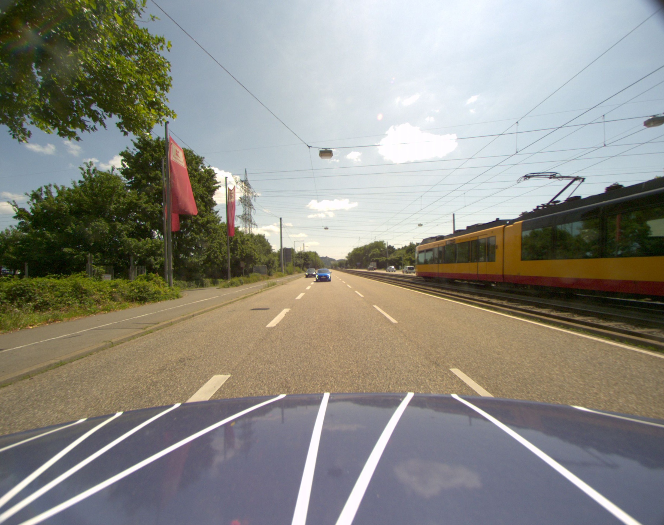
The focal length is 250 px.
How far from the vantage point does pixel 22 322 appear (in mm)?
6680

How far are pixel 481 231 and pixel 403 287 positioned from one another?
18.4 feet

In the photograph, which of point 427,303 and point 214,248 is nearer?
point 427,303

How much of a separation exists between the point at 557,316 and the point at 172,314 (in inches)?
520

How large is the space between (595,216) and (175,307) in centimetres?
1584

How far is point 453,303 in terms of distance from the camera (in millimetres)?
10045

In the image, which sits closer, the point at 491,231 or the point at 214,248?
the point at 491,231

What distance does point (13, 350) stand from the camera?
5078 mm

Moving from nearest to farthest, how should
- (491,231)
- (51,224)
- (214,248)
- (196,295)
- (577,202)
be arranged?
(577,202), (491,231), (196,295), (51,224), (214,248)

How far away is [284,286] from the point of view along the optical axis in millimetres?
23267

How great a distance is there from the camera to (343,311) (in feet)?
29.9

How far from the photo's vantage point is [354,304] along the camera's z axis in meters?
10.8

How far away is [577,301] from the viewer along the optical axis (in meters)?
9.00

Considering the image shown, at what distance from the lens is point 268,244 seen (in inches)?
2323

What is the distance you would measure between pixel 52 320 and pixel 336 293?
11.7 meters

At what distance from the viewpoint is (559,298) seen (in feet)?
31.5

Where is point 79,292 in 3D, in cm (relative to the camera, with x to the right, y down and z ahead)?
(-953, 112, 912)

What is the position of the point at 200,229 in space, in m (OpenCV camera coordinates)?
(-13.02, -3.18, 24.21)

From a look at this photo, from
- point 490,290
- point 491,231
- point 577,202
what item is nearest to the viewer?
point 577,202

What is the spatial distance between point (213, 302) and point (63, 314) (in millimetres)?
5166

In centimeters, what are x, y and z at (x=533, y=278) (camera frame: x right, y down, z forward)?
(846, 67, 1061)

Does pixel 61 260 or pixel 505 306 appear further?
pixel 61 260

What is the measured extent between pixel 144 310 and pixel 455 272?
17464mm
